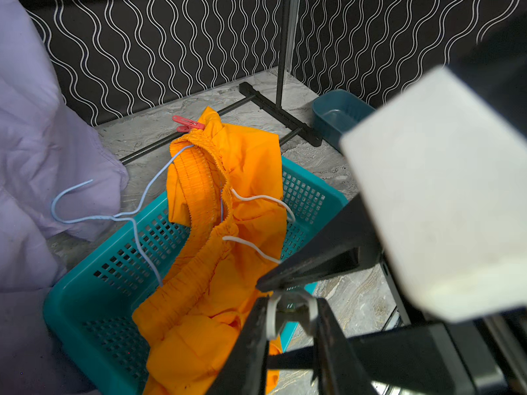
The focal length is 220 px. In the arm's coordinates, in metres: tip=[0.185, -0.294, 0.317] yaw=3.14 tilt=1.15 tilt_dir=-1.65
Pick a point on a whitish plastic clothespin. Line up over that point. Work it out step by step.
Whitish plastic clothespin: pixel (271, 316)
Going straight down, the gripper lands at: (294, 312)
Error right in the picture ≈ -0.010 m
Error up in the picture ≈ -0.003 m
Picture right, in the arm's axes = (cos(yaw), sin(yaw)) = (cos(3.14), sin(3.14)) = (-1.000, 0.002)
Picture up, in the arm's axes = (-sin(yaw), cos(yaw)) = (-0.002, -1.000)
Move = error right × picture right + error up × picture up = -0.010 × (-1.000, 0.002) + (-0.003) × (-0.002, -1.000) = (0.010, 0.003) m
Target = tip + move = (0.185, -0.294) + (0.010, 0.003) = (0.195, -0.291) m
Length of the move = √(0.010² + 0.003²) = 0.010 m
Already lined up (within 0.02 m)? 0.010 < 0.02, so yes
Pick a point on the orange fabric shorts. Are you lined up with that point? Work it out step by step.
Orange fabric shorts: pixel (249, 163)
Going straight down, the gripper lands at: (294, 312)
Error right in the picture ≈ -0.046 m
Error up in the picture ≈ 0.255 m
Picture right, in the arm's axes = (cos(yaw), sin(yaw)) = (cos(3.14), sin(3.14)) = (-1.000, 0.002)
Picture up, in the arm's axes = (-sin(yaw), cos(yaw)) = (-0.002, -1.000)
Move = error right × picture right + error up × picture up = -0.046 × (-1.000, 0.002) + 0.255 × (-0.002, -1.000) = (0.045, -0.255) m
Target = tip + move = (0.185, -0.294) + (0.045, -0.255) = (0.230, -0.549) m
Length of the move = √(0.045² + (-0.255)²) = 0.259 m
Lined up (within 0.02 m)? 0.259 ≥ 0.02, so no
